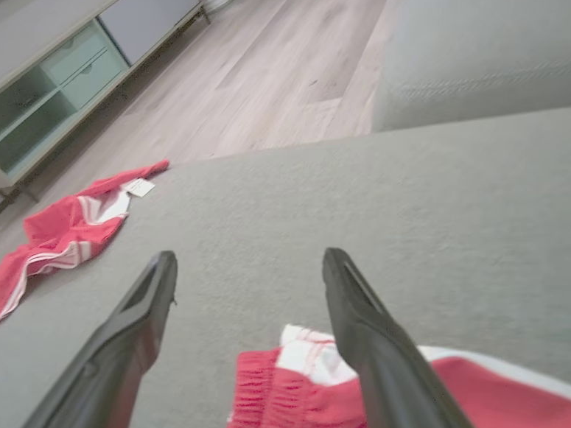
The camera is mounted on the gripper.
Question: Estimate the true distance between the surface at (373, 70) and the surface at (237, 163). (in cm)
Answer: 97.1 centimeters

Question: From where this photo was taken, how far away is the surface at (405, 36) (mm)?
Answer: 535 millimeters

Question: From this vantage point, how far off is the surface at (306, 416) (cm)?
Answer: 14.1 centimeters

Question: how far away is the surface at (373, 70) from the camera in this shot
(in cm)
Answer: 124.2 centimeters

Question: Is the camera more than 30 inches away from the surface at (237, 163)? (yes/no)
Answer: No

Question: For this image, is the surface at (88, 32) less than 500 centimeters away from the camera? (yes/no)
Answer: Yes

